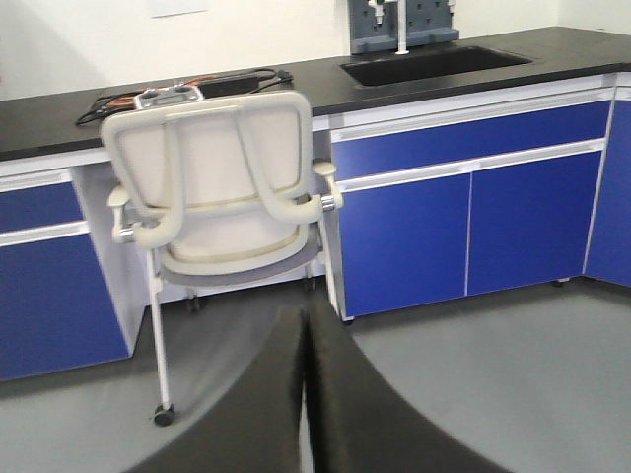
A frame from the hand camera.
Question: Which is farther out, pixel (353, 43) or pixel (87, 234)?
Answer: pixel (353, 43)

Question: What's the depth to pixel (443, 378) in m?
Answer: 1.36

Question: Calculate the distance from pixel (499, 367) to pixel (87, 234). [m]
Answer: 1.18

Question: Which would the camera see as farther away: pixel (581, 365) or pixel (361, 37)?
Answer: pixel (361, 37)

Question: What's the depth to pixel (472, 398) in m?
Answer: 1.29

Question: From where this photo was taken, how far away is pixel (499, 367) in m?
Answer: 1.37

